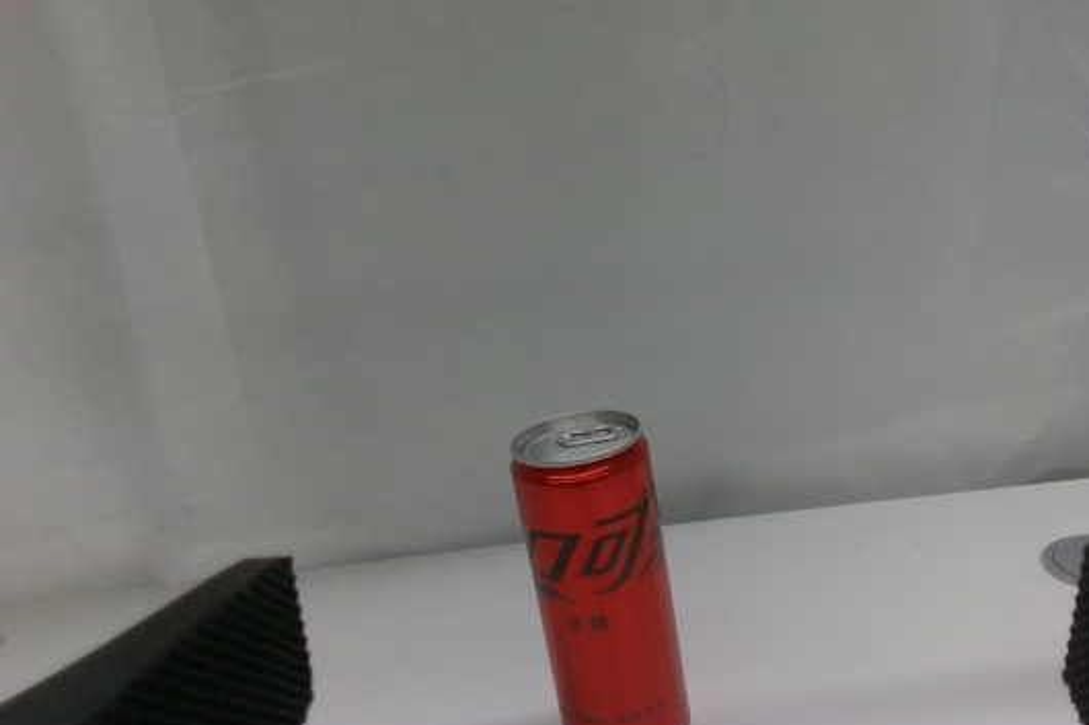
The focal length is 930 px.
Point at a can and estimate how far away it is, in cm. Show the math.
Position in the image: (601, 586)
Endpoints: (537, 589), (667, 570)
Size in pixels = √((667 − 537)² + (589 − 570)²) = 131 px
Real size ≈ 5.3 cm
Depth = focal length × real size ÷ size in pixels = 930 × 5.3 ÷ 131 = 37.6 cm
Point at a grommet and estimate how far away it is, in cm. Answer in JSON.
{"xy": [1065, 555], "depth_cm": 50.9}
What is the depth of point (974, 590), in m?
0.491
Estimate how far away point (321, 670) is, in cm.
50.4
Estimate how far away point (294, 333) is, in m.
0.582
